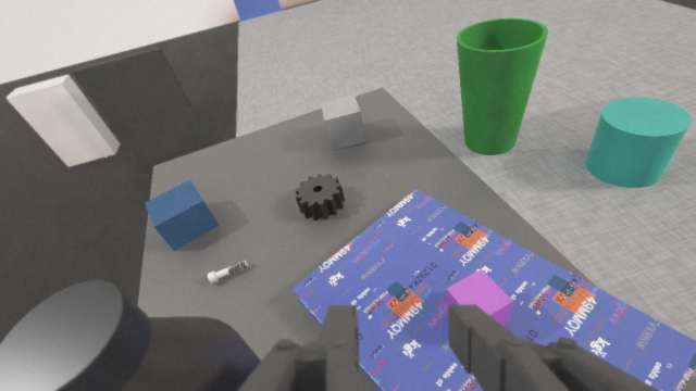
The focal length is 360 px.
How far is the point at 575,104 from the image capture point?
37.5 cm

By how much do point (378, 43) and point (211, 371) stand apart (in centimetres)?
57.8

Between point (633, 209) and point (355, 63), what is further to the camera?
point (355, 63)

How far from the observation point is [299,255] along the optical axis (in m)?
0.293

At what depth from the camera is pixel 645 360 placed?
0.596 feet

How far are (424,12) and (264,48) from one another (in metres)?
0.303

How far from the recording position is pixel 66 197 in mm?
2050

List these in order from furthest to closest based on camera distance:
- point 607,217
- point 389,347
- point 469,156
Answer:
1. point 469,156
2. point 607,217
3. point 389,347

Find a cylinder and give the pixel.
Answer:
(636, 141)

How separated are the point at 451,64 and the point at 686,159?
0.282m

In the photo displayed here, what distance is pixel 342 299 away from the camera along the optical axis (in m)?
0.239

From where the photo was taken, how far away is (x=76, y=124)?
214.3 cm

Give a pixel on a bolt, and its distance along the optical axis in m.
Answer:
[225,272], 0.286 m

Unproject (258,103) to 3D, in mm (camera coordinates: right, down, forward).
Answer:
(-128, -131, 512)

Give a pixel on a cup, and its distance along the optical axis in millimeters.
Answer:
(497, 79), 283 millimeters

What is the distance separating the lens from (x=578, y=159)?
0.317 meters

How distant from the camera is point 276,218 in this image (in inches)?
12.99

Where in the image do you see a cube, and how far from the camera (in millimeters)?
(481, 295), 196 millimeters

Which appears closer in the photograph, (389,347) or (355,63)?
(389,347)

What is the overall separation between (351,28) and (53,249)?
1.863 m

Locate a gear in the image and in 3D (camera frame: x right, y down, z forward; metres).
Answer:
[320, 197], at (-0.024, 0.001, 0.311)

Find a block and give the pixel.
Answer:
[181, 215]

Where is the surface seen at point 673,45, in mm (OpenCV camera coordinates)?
(385, -178, 425)
